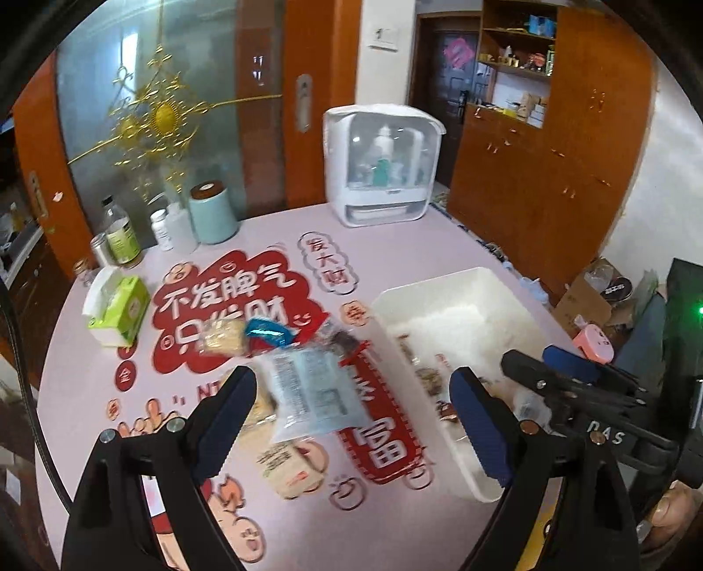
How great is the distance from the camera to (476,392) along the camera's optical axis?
8.9 cm

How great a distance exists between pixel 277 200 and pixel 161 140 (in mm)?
382

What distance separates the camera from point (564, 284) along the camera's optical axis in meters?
1.41

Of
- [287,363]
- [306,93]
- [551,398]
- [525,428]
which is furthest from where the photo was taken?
[306,93]

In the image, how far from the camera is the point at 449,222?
72.7 centimetres

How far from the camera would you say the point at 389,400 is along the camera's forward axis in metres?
0.36

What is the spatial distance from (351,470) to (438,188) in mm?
2974

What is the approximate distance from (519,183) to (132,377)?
218.3 centimetres

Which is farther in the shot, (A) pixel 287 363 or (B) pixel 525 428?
(A) pixel 287 363

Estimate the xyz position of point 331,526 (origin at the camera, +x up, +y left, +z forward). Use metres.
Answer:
(-0.271, 0.022, 0.235)

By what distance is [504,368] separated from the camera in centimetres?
15.2

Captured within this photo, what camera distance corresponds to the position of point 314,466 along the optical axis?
290mm

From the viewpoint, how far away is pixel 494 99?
1.59 metres

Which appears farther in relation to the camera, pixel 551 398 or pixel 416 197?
pixel 416 197

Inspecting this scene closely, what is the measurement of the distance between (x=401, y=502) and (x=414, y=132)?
27.25 inches

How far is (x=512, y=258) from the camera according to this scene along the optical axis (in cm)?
179.2

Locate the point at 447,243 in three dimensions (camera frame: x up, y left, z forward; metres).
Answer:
(0.139, -0.248, 0.648)

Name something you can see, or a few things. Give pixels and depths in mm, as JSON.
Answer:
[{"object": "green tissue box", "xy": [119, 312], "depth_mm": 350}, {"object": "blue wrapper", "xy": [268, 334], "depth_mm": 404}, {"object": "teal canister", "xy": [213, 213], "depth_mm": 542}, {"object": "pale blue bag", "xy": [308, 391], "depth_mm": 332}]
